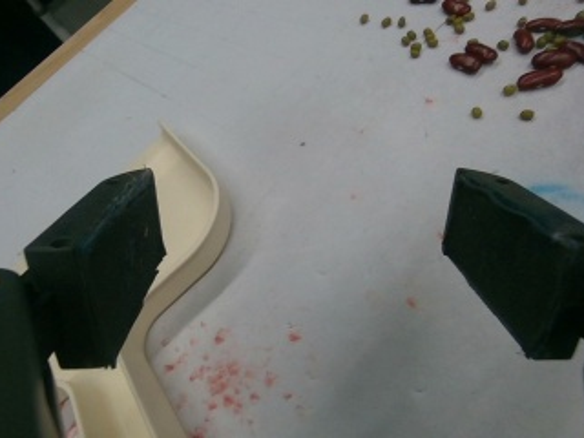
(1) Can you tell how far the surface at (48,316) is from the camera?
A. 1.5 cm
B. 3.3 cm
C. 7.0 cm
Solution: C
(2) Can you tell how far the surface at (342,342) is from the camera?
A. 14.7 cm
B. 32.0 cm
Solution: A
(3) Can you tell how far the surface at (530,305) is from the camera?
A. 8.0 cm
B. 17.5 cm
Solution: A
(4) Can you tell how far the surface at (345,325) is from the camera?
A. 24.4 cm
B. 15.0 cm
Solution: B
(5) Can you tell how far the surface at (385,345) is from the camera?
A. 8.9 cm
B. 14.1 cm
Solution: B
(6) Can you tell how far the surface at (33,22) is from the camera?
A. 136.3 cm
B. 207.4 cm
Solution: A
